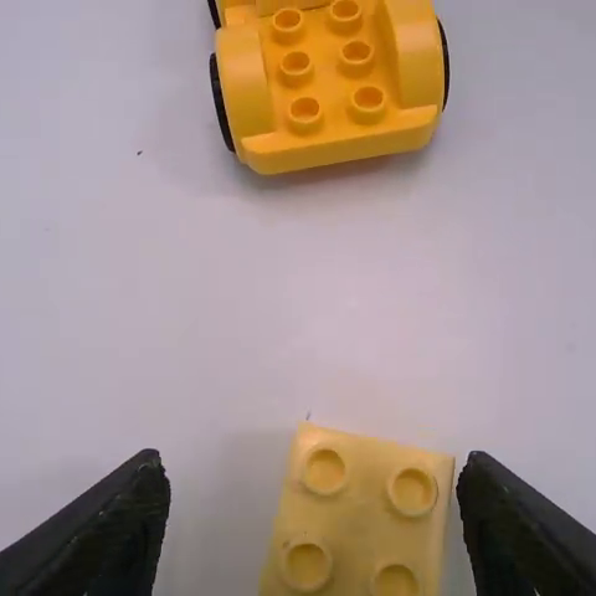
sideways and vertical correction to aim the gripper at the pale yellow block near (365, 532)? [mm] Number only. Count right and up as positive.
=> [10, -4]
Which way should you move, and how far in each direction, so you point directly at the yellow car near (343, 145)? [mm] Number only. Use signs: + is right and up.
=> [8, 54]
